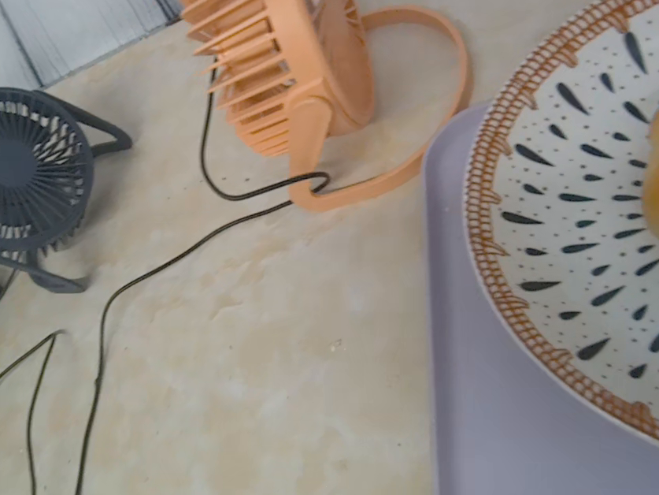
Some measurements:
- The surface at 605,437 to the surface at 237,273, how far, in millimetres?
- about 212 millimetres
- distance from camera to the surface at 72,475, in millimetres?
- about 343 millimetres
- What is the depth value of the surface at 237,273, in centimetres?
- about 34.8 centimetres
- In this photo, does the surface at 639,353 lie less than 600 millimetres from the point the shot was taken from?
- yes
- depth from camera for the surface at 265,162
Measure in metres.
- about 0.376 metres
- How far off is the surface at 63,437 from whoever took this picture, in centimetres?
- about 36.0 centimetres
